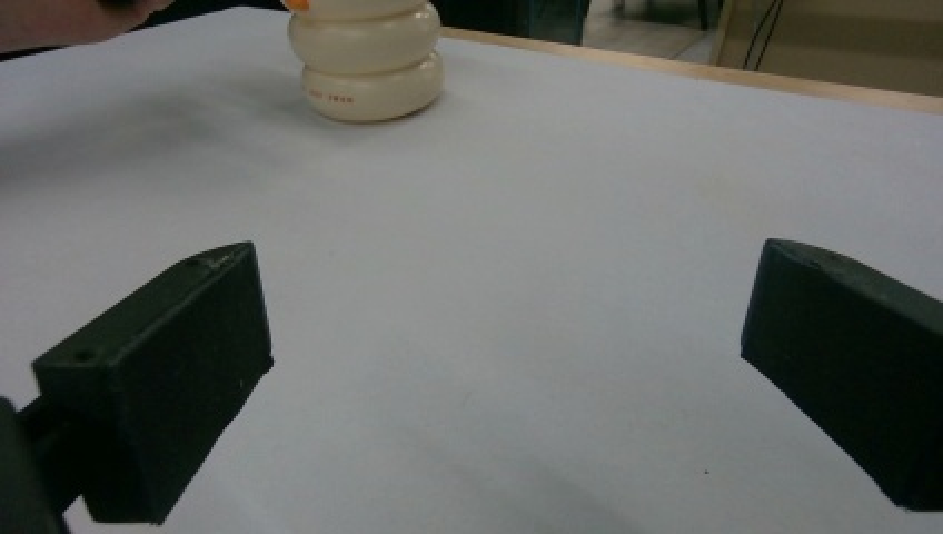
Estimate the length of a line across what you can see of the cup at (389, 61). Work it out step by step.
Physical size ≈ 9.2 cm
Edges: (301, 61), (439, 61)
Size in pixels = 439 - 301 = 138 px
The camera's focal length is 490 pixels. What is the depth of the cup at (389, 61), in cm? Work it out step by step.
Distance from the camera = focal length · physical size / size in pixels = 490 · 9.2 / 138 = 32.7 cm
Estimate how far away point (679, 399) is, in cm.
15.6
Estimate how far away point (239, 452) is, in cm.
15.0
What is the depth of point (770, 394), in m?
0.156
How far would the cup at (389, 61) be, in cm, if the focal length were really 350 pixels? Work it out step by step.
Distance from the camera = focal length · physical size / size in pixels = 350 · 9.2 / 138 = 23.3 cm
